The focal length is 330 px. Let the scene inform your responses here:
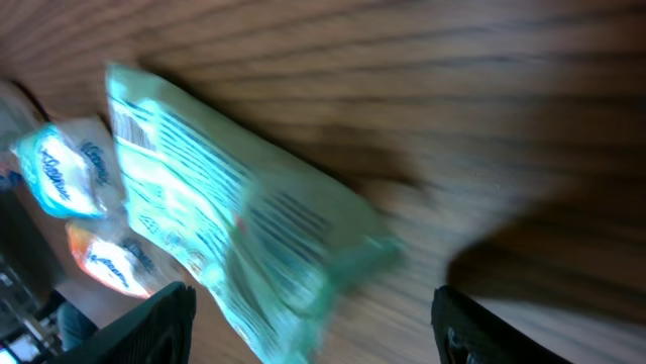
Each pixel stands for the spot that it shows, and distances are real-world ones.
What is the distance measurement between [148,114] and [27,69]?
15.9cm

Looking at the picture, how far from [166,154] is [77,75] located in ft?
0.337

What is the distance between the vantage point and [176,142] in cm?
10.5

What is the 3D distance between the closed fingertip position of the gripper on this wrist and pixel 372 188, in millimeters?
36

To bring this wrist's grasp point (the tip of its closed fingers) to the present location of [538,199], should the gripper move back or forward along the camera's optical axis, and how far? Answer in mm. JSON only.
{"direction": "back", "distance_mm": 23}

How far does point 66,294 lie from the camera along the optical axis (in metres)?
0.609

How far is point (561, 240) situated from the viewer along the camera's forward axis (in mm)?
73

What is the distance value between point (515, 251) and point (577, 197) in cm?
2.0

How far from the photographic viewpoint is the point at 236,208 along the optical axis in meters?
0.095

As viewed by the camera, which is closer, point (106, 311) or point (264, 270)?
point (264, 270)

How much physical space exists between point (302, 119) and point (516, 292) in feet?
0.248

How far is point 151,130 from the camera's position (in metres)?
0.110

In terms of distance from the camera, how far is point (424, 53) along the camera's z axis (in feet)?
0.233

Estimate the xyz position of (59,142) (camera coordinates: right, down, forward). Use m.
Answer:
(-0.127, -0.019, 0.157)

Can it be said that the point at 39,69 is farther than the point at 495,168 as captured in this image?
Yes

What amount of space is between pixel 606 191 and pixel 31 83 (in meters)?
0.286

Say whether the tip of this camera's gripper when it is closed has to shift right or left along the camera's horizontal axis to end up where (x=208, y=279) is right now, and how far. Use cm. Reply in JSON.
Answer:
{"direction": "left", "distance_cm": 4.1}

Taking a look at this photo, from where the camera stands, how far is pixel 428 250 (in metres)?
0.095

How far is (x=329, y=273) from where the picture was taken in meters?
0.081

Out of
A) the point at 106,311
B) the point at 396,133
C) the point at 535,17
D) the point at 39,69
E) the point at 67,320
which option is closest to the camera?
the point at 535,17

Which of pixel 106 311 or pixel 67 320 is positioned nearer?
pixel 106 311

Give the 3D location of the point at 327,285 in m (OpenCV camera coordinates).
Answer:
(0.002, 0.026, 0.081)

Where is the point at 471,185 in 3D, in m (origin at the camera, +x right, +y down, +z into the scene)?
(0.037, 0.001, 0.079)

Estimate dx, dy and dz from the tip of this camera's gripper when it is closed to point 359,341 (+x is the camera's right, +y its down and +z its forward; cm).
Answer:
(1.7, 3.2, 4.0)

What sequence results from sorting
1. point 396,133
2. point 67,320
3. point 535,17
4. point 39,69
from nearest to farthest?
point 535,17, point 396,133, point 39,69, point 67,320

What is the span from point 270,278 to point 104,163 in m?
0.130

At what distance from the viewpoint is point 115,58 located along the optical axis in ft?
0.458
